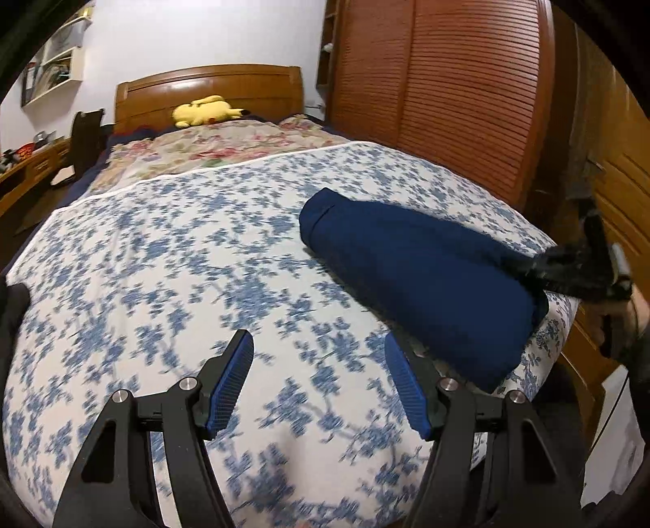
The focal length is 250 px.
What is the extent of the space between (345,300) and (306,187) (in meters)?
0.387

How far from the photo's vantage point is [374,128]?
1176 millimetres

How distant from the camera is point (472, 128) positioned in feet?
2.287

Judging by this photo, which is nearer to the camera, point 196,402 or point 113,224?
point 196,402

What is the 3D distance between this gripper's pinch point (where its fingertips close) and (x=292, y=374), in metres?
0.095

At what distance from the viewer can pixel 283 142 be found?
1.018m

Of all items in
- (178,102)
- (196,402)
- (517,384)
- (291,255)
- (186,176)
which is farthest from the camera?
(178,102)

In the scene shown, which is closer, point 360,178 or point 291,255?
point 291,255

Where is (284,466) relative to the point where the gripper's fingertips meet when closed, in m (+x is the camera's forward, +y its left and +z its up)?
(0.006, 0.024, -0.099)

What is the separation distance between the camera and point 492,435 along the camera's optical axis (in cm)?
5.8

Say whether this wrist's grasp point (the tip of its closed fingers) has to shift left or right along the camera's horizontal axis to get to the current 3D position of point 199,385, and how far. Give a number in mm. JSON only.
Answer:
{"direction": "left", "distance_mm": 40}

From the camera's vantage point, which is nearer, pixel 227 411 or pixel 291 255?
pixel 227 411

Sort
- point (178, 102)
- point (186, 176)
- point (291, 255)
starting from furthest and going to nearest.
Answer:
point (178, 102) → point (186, 176) → point (291, 255)

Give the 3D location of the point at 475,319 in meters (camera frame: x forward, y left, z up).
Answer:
(0.171, -0.126, -0.036)

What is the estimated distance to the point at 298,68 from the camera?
4.822 ft

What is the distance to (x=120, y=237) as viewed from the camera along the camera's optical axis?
0.360 metres

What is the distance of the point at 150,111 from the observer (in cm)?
113.7

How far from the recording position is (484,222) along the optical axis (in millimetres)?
507

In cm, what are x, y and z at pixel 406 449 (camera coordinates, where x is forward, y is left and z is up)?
(15.2, -6.9, -13.7)

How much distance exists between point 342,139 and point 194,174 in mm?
794

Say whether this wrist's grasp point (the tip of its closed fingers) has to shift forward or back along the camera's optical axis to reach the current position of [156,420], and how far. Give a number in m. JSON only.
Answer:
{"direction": "back", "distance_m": 0.071}

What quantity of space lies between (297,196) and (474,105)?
78.9 cm

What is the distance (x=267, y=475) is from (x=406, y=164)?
2.798 ft

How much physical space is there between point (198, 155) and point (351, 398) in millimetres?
1022

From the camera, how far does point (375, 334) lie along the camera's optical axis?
0.249m

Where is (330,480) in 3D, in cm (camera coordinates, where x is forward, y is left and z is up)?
(13.2, -0.9, -14.4)

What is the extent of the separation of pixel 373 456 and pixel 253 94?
199.2 centimetres
